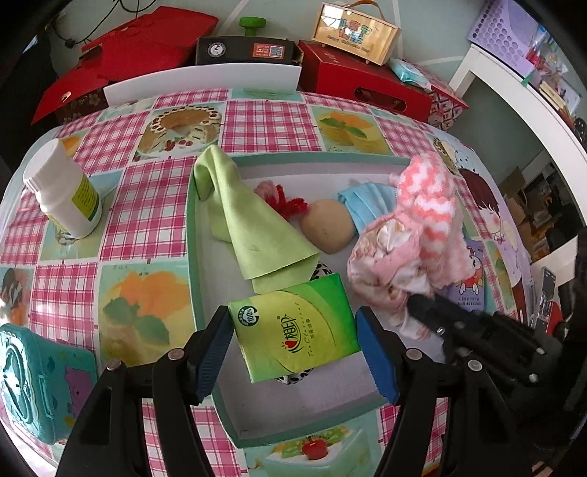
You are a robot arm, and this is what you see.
Depth of the spot at (153, 160) from the viewer? Tell me briefly.
Somewhere near 211mm.
Distance of the spot at (344, 204) from the lens? Tell me briefly.
Estimated at 204mm.
the spot at (173, 425) or the spot at (376, 185) nearer to camera
Tell me briefly.
It's the spot at (173, 425).
Compare the depth of the spot at (329, 282) and the spot at (282, 225); which is closer to the camera? Tell me briefly.
Should be the spot at (329, 282).
How far back from the lens is the spot at (217, 340)? Tell me briefly.
That's 91mm.
Determine the distance from the spot at (153, 160) to the spot at (376, 185). Tell me briefly.
251mm
